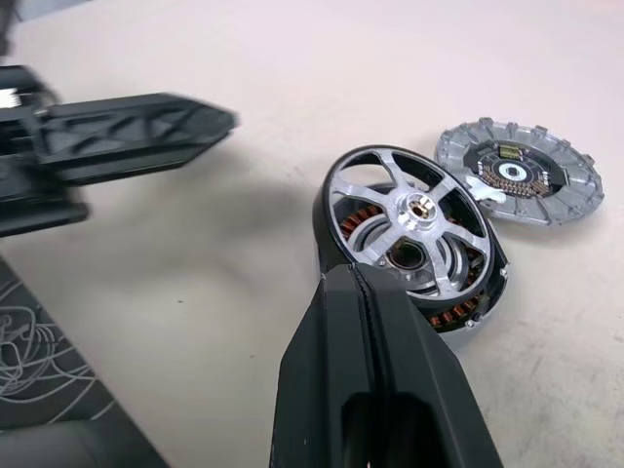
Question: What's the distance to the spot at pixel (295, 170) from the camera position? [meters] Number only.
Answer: 0.240

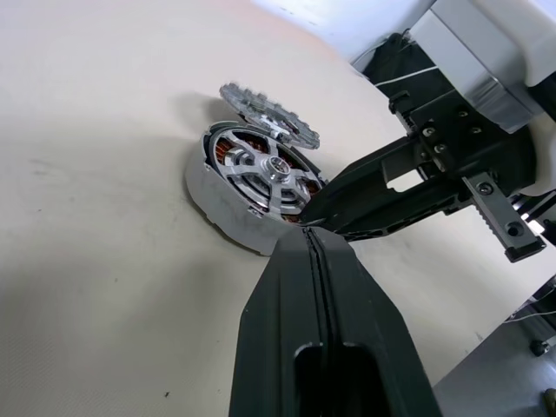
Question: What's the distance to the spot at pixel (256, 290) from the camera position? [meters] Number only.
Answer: 0.073

